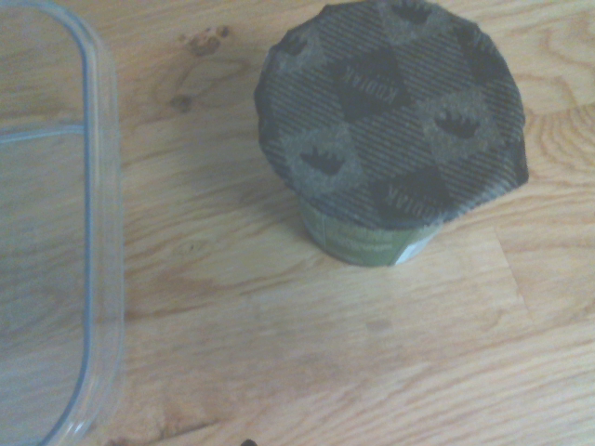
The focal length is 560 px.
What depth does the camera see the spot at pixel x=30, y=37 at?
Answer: 12.8 in
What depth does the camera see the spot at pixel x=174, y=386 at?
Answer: 10.3 in
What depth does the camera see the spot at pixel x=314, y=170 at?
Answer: 8.0 in
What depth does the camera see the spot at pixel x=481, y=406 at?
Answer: 10.2 in
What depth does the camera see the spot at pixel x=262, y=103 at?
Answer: 8.4 in
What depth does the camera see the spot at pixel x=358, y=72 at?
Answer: 8.5 in
